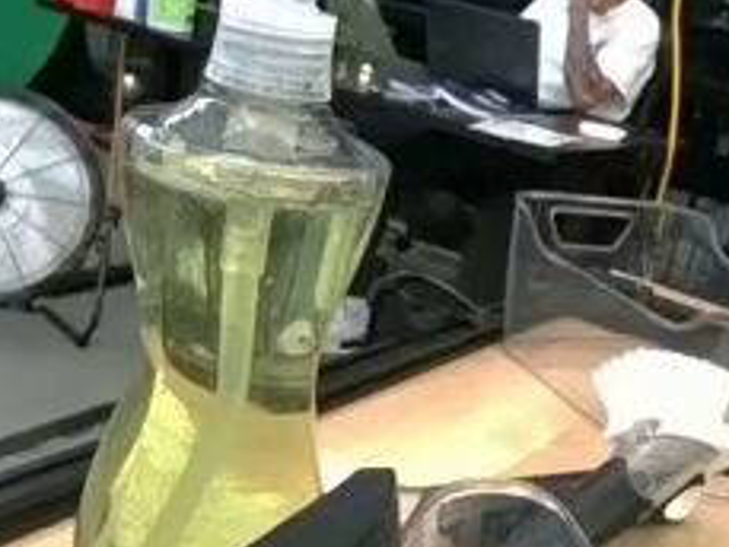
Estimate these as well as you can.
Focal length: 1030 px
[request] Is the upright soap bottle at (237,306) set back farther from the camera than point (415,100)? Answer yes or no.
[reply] no
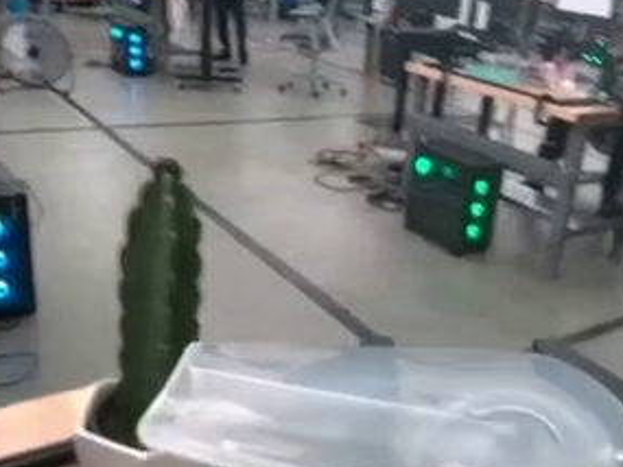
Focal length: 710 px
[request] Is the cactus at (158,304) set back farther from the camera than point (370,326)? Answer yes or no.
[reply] no
